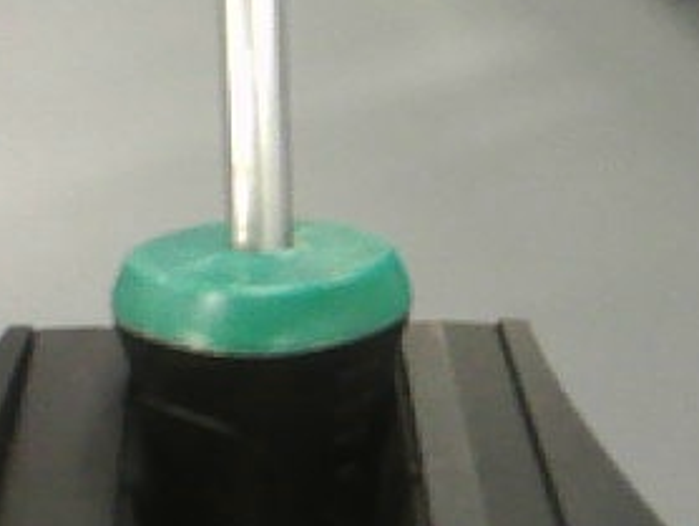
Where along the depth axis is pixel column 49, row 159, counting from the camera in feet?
5.2ft
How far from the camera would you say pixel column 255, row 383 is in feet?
0.3ft
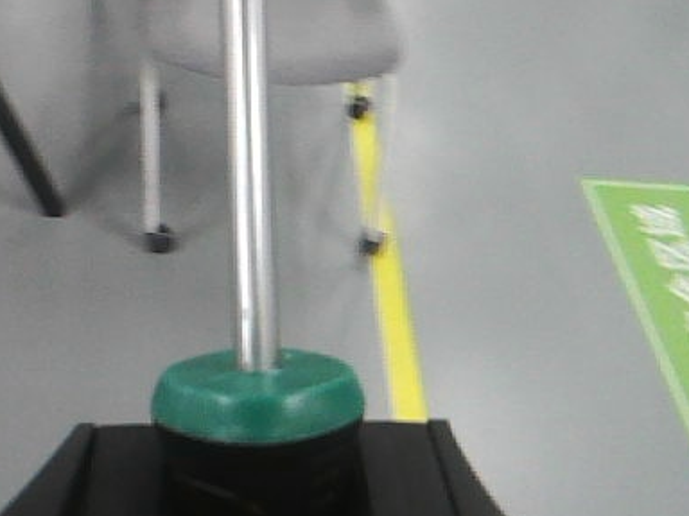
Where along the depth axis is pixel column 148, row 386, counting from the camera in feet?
4.9ft
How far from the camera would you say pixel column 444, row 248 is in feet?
6.1ft
